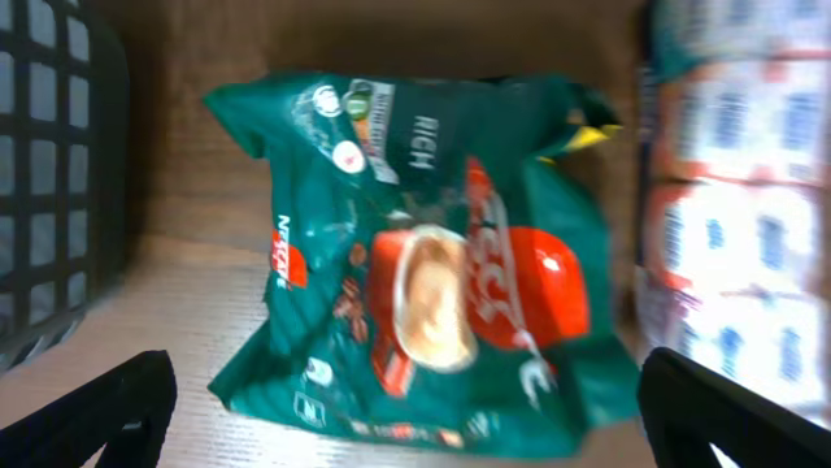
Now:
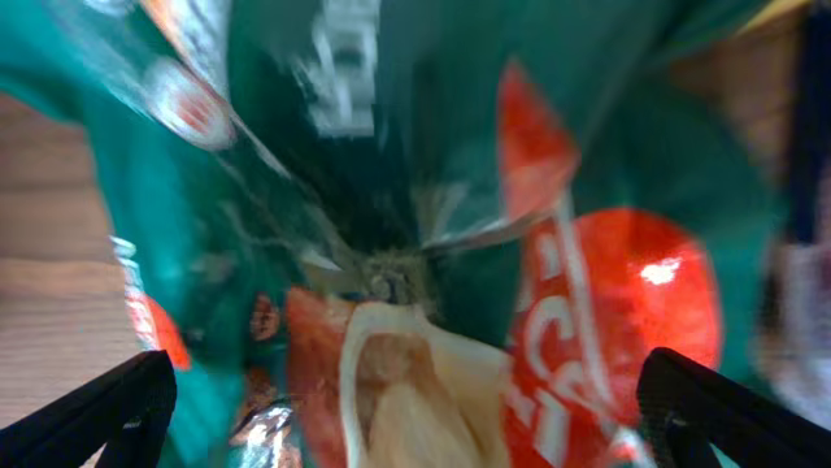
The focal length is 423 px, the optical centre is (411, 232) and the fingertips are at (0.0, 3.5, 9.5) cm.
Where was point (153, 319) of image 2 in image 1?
[289, 259]
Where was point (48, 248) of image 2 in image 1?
[193, 233]
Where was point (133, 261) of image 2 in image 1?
[286, 227]
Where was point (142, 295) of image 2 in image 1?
[285, 246]
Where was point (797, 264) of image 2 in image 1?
[639, 276]
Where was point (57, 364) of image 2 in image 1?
[175, 312]
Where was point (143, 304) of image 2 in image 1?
[284, 251]
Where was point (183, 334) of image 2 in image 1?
[308, 265]
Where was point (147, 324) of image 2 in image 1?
[283, 263]
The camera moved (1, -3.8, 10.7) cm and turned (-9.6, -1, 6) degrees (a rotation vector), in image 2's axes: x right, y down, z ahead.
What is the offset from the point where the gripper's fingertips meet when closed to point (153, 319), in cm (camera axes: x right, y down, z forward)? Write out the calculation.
Match in image 1: (289, 259)
Lens distortion: small
Corrected for the turn = (289, 259) rotated by (9.6, 1, -6) degrees = (297, 200)
Disparity in x = 297 − 153 = 144 px
Pixels from centre = 297 − 411 = -114 px
Depth = (focal length × move right − pixels from centre × move ahead) / disparity = (423 × 1 − (-114) × 10.7) / 144 = (423 − (-1219.8)) / 144 = 1642.8 / 144 = 11.4 cm
Right of the camera = (x − centre x) × depth / focal length = (153 − 411) × 11.4 / 423 = -7.0 cm
Down from the camera = (y − centre y) × depth / focal length = (319 − 232) × 11.4 / 423 = 2.3 cm
From the fingertips = (right, down, depth) − fingertips = (-7.0, 2.3, 11.4) − (0.0, 3.5, 9.5) = (-7.0, -1.2, 1.9) cm
Between the fingers? no
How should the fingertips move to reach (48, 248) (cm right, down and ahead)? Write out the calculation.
Match in image 1: (193, 233)
Lens distortion: small
Corrected for the turn = (193, 233) rotated by (9.6, 1, -6) degrees = (198, 185)
Disparity in x = 198 − 48 = 150 px
Pixels from centre = 198 − 411 = -213 px
Depth = (focal length × move right − pixels from centre × move ahead) / disparity = (423 × 1 − (-213) × 10.7) / 150 = (423 − (-2279.1)) / 150 = 2702.1 / 150 = 18.0 cm
Right of the camera ≈ -15.7 cm
Down from the camera ≈ 0.7 cm
From the fingertips = (right, down, depth) − fingertips = (-15.7, 0.7, 18.0) − (0.0, 3.5, 9.5) = (-15.7, -2.8, 8.5) cm
Between the fingers? no
